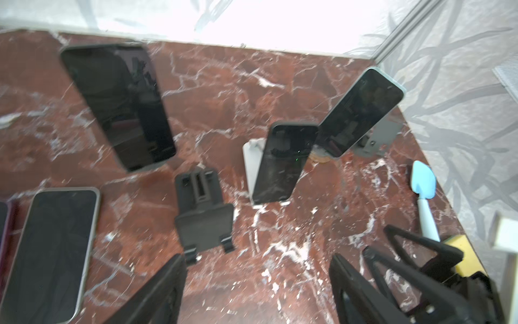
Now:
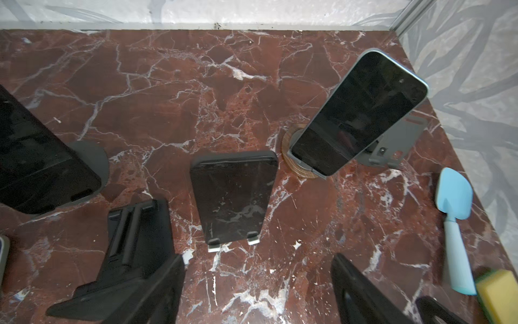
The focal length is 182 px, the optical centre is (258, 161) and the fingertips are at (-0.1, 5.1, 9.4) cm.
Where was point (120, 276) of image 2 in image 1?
[211, 205]
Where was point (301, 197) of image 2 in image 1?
[315, 176]
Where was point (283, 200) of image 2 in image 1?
[302, 177]
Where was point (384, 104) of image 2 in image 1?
[376, 104]
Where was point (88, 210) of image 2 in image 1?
[156, 176]
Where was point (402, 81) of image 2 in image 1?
[389, 88]
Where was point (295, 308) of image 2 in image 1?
[316, 257]
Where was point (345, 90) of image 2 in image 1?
[351, 95]
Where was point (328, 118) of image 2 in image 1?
[338, 114]
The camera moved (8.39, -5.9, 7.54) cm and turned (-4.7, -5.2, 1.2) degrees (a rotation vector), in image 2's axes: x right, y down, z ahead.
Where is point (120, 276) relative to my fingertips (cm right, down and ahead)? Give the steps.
Same point in image 1: (211, 205)
Lens distortion: small
Corrected for the turn = (211, 205) rotated by (4.7, 5.2, -1.2) degrees = (230, 190)
Shift in x = 230 − 120 = 110 px
Pixels from centre = 230 − 258 = -28 px
Depth = (focal length × move right − pixels from centre × move ahead) / shift = (182 × 8.39 − (-28) × 7.54) / 110 = (1526.98 − (-211.12)) / 110 = 1738.1 / 110 = 15.8 cm
Right of the camera ≈ -12.0 cm
Down from the camera ≈ 9.4 cm
Offset = (right, down, depth) − fingertips = (-12.0, 9.4, 15.8) − (-0.1, 5.1, 9.4) = (-11.9, 4.3, 6.4) cm
Would closing now pinch that exact spot? no
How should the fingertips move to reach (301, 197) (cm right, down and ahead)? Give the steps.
Same point in image 1: (315, 176)
Lens distortion: small
Corrected for the turn = (315, 176) rotated by (4.7, 5.2, -1.2) degrees = (334, 160)
Shift in y = 160 − 197 = -37 px
Pixels from centre = 160 − 161 = -1 px
Depth = (focal length × move down − pixels from centre × move ahead) / shift = (182 × (-5.9) − (-1) × 7.54) / (-37) = (-1073.8 − (-7.54)) / (-37) = -1066.26 / (-37) = 28.8 cm
Right of the camera ≈ 6.8 cm
Down from the camera ≈ 5.4 cm
Offset = (right, down, depth) − fingertips = (6.8, 5.4, 28.8) − (-0.1, 5.1, 9.4) = (6.9, 0.3, 19.4) cm
Would closing now pinch that exact spot? no
